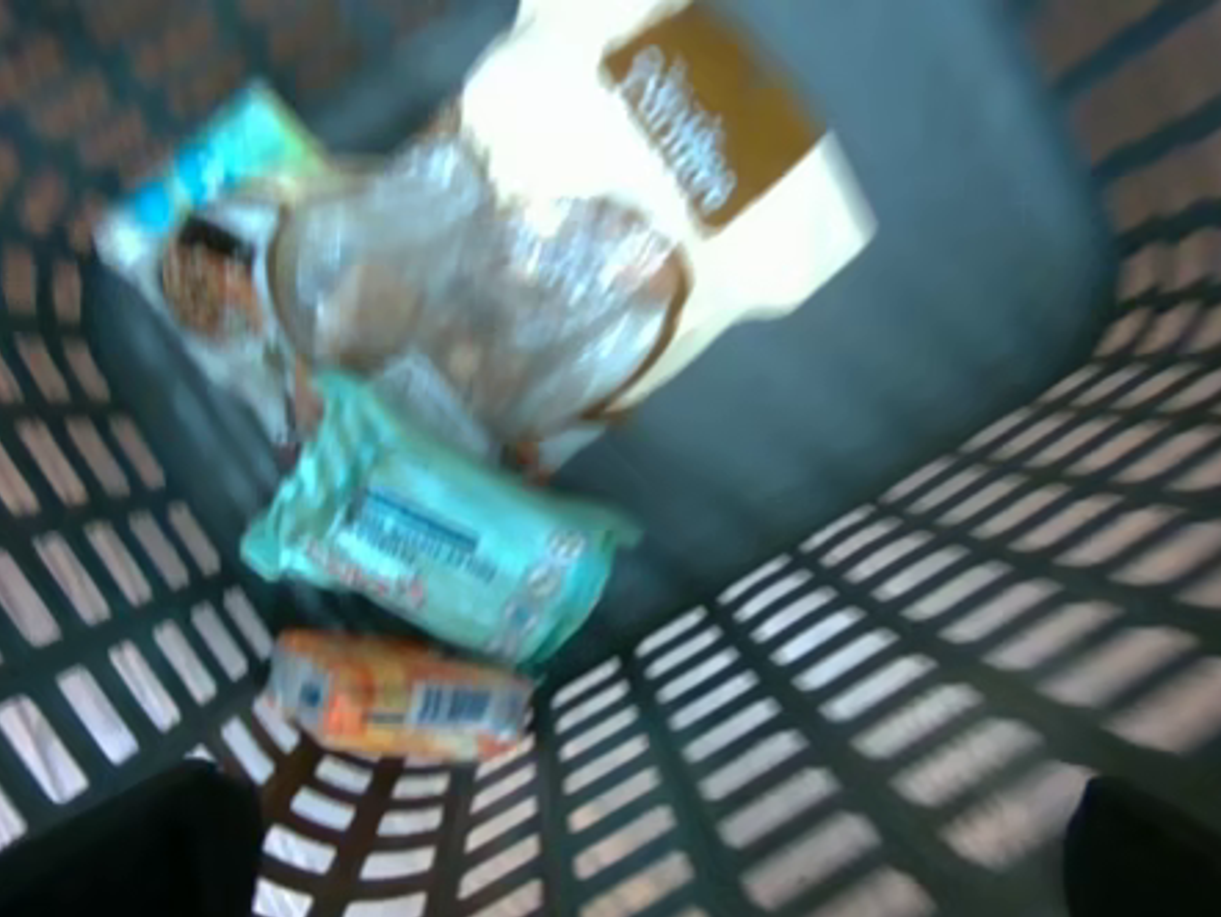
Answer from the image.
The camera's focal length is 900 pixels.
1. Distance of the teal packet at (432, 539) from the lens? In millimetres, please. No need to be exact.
Relative to the camera, the teal packet at (432, 539) sits at a depth of 309 millimetres.
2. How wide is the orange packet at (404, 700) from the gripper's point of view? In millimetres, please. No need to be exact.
The width of the orange packet at (404, 700) is 39 millimetres.
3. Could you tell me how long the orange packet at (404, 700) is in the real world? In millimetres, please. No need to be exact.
At full length, the orange packet at (404, 700) measures close to 88 millimetres.
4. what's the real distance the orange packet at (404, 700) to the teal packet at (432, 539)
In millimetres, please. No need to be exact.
The Euclidean distance from the orange packet at (404, 700) to the teal packet at (432, 539) measures 54 millimetres.
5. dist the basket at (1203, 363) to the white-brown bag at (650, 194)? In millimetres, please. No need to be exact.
The real-world distance between the basket and the white-brown bag is approximately 189 millimetres.
